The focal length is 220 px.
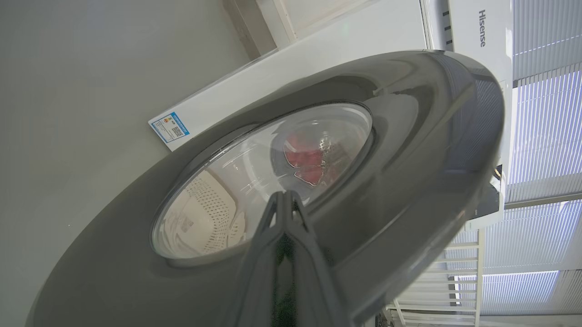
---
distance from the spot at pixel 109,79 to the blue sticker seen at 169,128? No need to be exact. ~7 inches.
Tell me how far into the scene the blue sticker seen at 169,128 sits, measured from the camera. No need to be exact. ~23 inches.
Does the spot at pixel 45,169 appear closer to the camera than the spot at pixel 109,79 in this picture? Yes.
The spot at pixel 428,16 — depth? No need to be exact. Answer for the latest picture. ~12 inches.
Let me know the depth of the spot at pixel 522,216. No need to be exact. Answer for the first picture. ~55 inches.
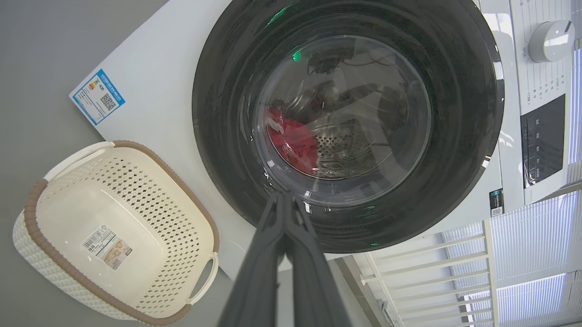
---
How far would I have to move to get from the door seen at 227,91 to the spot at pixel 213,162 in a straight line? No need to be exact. ~5 inches.
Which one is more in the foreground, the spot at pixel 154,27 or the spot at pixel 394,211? The spot at pixel 154,27.
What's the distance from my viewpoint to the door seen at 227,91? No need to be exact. ~13 inches.
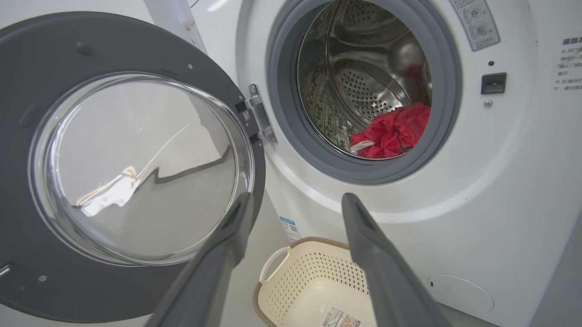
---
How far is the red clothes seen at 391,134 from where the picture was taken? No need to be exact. ~17 inches.
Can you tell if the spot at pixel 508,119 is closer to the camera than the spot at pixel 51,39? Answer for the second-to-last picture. Yes.
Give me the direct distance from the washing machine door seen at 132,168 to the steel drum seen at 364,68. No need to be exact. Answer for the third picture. ~23 inches.
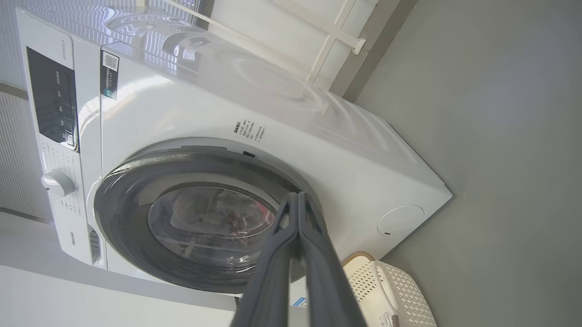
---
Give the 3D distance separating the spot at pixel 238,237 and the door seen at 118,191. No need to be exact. ~12 inches.
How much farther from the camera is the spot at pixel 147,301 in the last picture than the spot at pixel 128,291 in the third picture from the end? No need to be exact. 38 inches.
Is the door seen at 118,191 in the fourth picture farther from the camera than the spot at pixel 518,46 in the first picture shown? No.
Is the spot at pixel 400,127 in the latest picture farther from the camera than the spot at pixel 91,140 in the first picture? Yes.
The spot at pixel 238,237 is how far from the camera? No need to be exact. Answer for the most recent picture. ~22 inches.
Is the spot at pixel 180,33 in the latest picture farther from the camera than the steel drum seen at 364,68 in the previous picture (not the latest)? No.
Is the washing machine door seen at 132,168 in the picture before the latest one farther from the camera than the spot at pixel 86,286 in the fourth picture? No.
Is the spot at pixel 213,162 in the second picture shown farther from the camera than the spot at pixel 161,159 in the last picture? Yes.
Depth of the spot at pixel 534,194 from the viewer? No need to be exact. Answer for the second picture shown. ~15 inches.
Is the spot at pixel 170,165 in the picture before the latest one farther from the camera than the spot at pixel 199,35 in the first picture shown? No.
